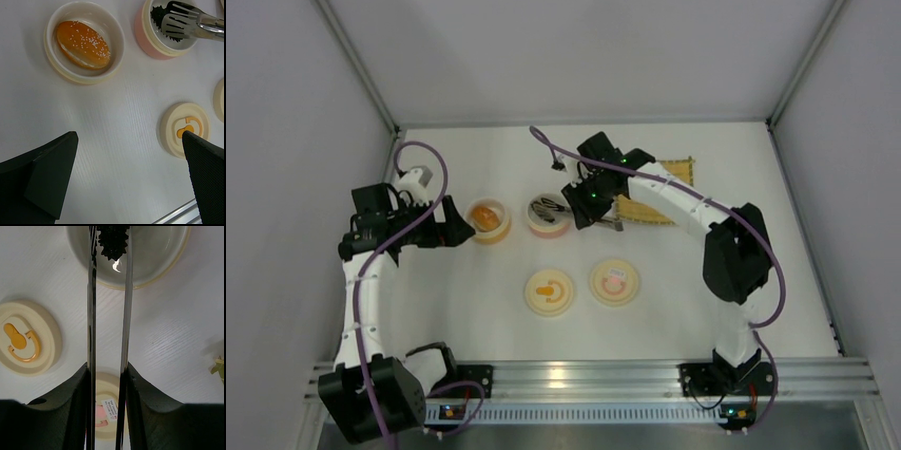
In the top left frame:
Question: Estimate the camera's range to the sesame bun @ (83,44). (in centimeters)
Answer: 24.7 cm

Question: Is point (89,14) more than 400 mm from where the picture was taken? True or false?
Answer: False

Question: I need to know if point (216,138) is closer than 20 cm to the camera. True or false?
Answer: False

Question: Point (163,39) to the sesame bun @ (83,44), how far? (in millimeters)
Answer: 161 mm

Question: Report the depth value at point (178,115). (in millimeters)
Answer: 350 mm

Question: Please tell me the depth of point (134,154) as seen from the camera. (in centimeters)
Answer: 33.6 cm

